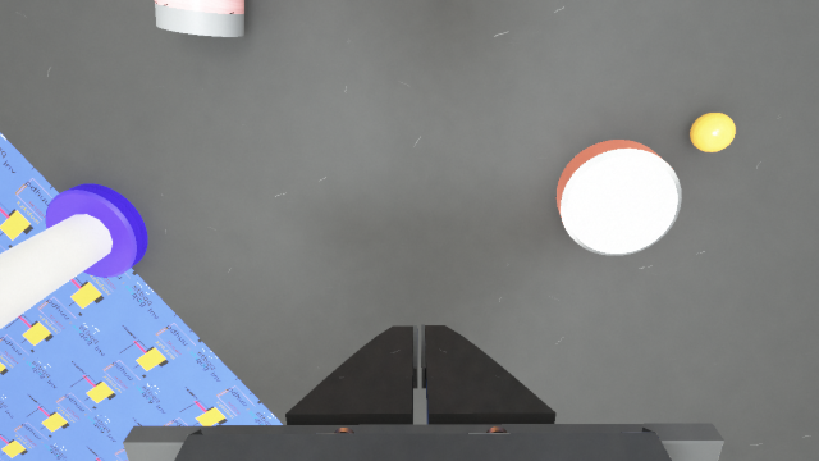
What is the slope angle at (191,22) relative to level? 16°
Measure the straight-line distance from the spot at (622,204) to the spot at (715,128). 3.1 in
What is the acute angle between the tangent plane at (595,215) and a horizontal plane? 0°
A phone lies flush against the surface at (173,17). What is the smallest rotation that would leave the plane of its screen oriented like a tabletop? 9°
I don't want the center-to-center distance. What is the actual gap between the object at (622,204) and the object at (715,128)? 0.9 in
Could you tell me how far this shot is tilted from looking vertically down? 25°
